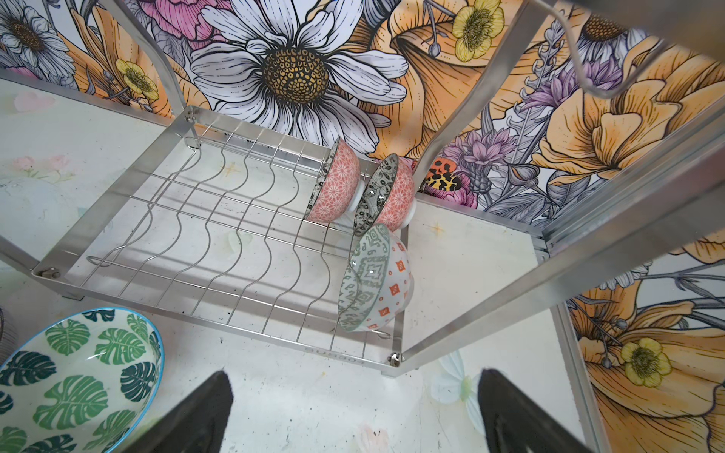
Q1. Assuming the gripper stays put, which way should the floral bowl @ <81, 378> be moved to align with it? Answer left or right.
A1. right

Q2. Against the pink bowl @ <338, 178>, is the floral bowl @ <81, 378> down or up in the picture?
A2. down

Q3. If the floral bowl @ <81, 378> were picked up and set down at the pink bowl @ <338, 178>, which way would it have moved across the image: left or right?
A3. right

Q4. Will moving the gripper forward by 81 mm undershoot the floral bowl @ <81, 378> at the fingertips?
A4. yes

